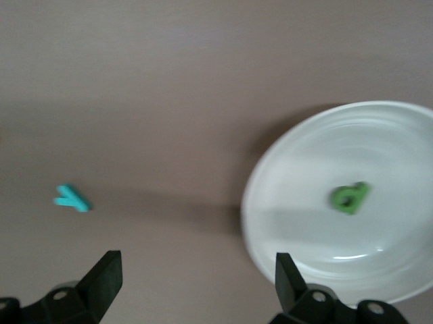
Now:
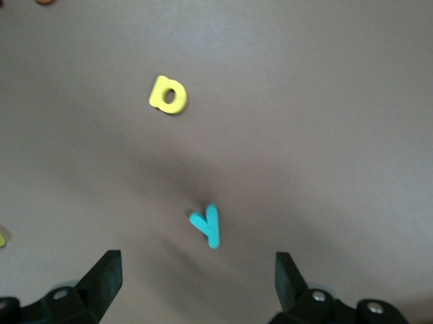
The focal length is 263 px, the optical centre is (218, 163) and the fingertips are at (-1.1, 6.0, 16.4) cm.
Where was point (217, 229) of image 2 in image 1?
[78, 198]
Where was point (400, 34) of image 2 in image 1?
out of view
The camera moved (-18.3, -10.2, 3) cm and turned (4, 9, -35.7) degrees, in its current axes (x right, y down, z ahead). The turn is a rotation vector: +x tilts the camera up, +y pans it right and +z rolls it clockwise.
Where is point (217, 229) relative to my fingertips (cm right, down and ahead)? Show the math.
Match in image 1: (78, 198)
Lens distortion: small
Corrected for the turn = (78, 198) rotated by (-4, -9, 35.7) degrees = (23, 109)
Parallax in x = 23 - 217 = -194 px
Pixels from centre = 23 - 218 = -195 px
Depth = (focal length · move right - pixels from centre · move ahead) / parallax = (263 · (-18.3) - (-195) · 3) / (-194) = (-4812.9 - (-585)) / (-194) = -4227.9 / (-194) = 21.8 cm
Right of the camera ≈ 0.0 cm
Down from the camera ≈ 5.6 cm
From the fingertips = (right, down, depth) - fingertips = (0.0, 5.6, 21.8) - (-1.1, 6.0, 16.4) = (1.1, -0.4, 5.4) cm
If I closed now, would that point be between the fingertips? no
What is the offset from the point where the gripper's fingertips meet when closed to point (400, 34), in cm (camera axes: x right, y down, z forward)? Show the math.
Match in image 1: out of view, so can't triangulate
Depth by eye ≈ 18.4 cm
Right of the camera ≈ 12.9 cm
Down from the camera ≈ -9.2 cm
From the fingertips = (right, down, depth) - fingertips = (12.9, -9.2, 18.4) - (-1.1, 6.0, 16.4) = (14.0, -15.2, 2.0) cm
If I closed now, would that point be between the fingertips? no
